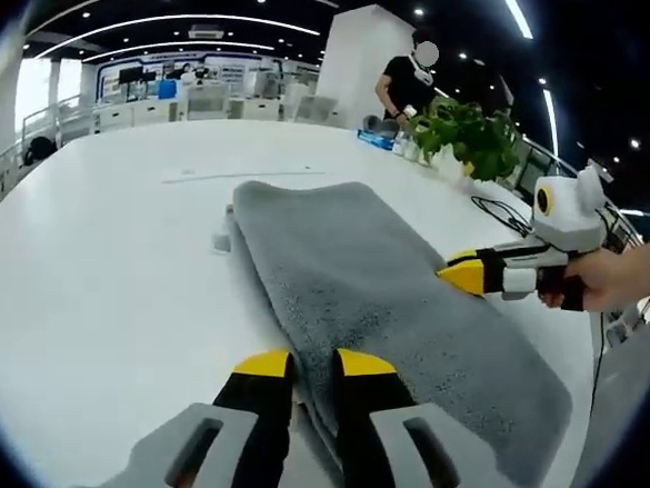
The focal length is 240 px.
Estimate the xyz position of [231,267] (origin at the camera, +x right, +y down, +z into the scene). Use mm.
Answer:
(-73, 18, 174)

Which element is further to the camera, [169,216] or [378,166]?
[378,166]

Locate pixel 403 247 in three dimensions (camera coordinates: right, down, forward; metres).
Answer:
(0.074, 0.003, 0.214)

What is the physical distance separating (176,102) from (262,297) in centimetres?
268.8

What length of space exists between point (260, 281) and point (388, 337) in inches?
3.85

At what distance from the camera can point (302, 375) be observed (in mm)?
104

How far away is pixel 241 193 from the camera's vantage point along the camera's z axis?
0.20 metres

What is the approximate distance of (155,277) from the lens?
0.468 ft

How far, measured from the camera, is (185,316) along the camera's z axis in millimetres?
127

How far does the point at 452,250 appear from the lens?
0.929 feet

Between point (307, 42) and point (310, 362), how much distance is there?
6825 mm

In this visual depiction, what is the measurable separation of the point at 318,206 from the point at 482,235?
0.33 m

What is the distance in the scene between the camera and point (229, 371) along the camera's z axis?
10.8 centimetres

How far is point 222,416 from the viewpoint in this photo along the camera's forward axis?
0.169 ft

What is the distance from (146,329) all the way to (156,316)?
0.01m

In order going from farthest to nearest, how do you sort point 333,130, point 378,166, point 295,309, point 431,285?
point 333,130 > point 378,166 > point 431,285 > point 295,309

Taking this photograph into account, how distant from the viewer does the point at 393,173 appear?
0.53 meters

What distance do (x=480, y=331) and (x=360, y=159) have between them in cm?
50.8

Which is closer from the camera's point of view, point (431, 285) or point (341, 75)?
point (431, 285)

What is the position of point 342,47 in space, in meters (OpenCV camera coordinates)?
(0.282, -3.056, 2.712)

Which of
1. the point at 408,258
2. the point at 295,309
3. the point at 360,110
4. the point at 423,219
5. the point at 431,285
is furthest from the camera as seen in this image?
the point at 360,110

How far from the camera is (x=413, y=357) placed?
0.398ft

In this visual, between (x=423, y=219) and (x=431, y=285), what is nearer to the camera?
(x=431, y=285)
